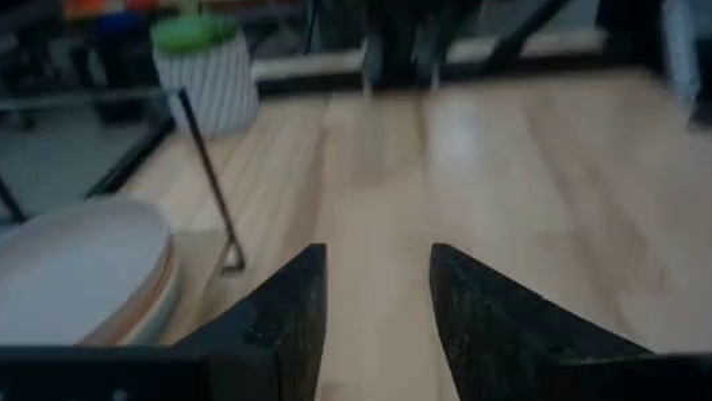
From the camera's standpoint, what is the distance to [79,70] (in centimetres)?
289.3

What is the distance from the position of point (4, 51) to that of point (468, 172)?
413.0 centimetres

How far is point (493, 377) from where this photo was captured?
7.4cm

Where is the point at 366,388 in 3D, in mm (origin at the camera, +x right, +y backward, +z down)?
(7, -303, 129)

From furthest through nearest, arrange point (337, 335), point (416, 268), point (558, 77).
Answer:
1. point (558, 77)
2. point (416, 268)
3. point (337, 335)

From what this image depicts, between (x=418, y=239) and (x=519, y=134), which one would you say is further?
(x=519, y=134)

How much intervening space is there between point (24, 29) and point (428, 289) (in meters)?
4.005

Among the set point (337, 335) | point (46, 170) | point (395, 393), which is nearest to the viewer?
point (395, 393)

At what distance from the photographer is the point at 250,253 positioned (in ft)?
1.408

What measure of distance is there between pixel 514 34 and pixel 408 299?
490 mm

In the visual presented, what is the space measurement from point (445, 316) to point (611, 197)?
0.410 metres

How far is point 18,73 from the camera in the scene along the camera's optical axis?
339.7 centimetres

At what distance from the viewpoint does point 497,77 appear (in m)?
0.693

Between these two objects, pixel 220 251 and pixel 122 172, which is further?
pixel 122 172

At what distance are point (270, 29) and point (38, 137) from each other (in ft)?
6.084

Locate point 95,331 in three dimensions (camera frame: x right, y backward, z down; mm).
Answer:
(-150, -247, 75)

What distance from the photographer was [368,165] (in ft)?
1.754

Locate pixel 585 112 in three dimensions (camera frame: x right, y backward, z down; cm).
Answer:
(30.1, -57.5, -11.6)

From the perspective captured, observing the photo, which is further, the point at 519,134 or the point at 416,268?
the point at 519,134

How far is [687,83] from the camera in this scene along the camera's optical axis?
1.884 feet

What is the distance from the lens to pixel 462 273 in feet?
0.287

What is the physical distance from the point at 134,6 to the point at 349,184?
2813 millimetres

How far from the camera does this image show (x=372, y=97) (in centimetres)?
69.4
